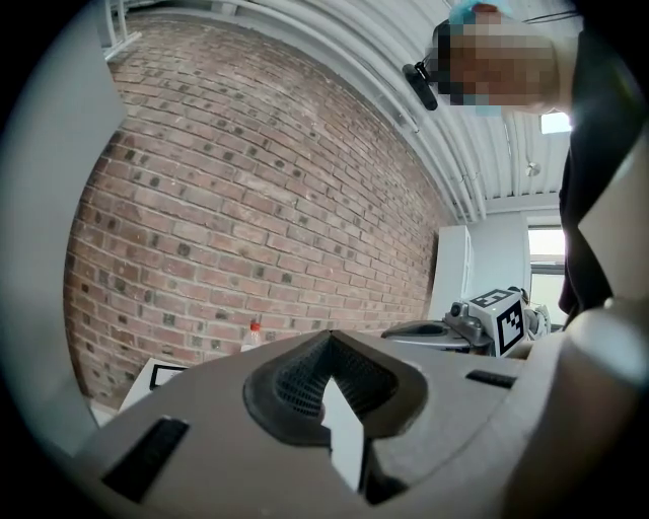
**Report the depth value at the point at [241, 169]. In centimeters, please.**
46.1cm.

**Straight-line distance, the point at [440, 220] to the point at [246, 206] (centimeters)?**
197.8cm.

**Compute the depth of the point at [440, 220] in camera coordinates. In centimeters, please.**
155.6cm.

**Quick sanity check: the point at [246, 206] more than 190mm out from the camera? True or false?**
True.

